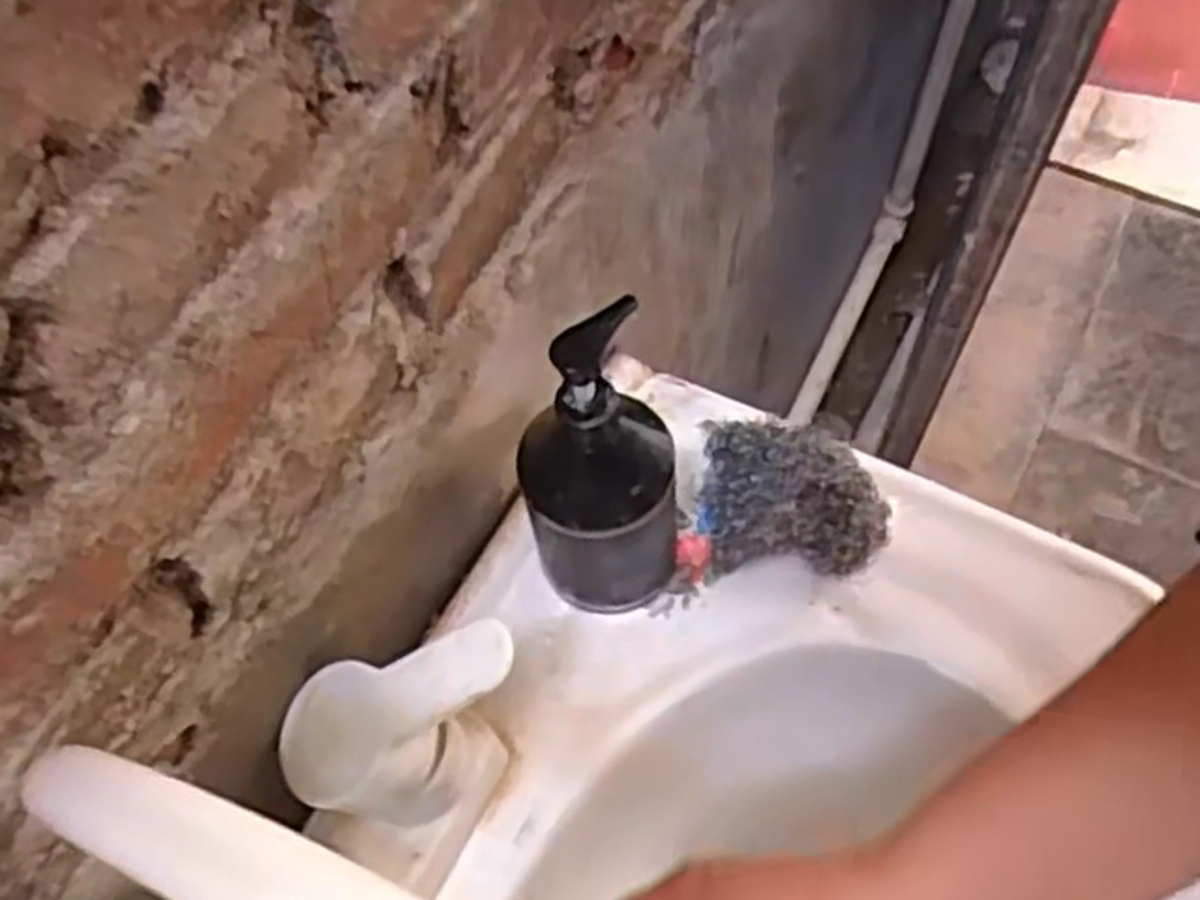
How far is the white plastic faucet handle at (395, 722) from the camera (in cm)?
45.1
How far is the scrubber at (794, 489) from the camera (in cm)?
57.3
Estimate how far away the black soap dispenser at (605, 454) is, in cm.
50.4
